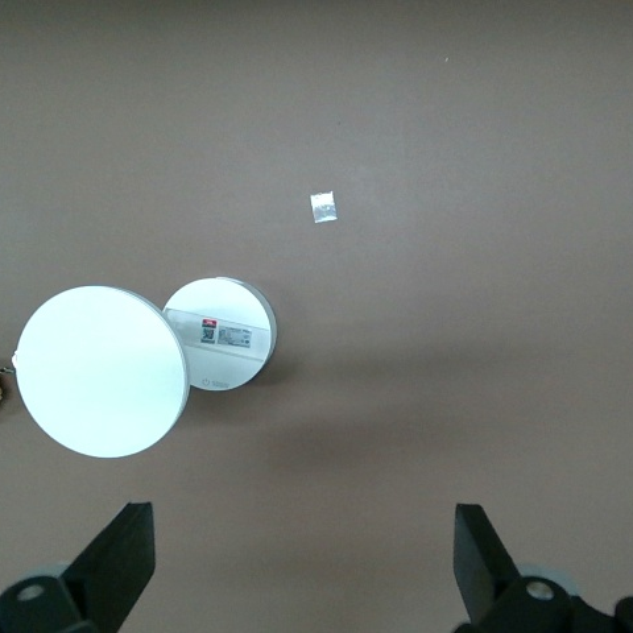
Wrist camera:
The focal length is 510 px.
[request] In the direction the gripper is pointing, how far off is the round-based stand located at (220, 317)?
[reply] 14.3 inches
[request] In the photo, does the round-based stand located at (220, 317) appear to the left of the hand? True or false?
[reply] true
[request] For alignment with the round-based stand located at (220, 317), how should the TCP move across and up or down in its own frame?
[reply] 4.3 inches to the left; 1.4 inches up
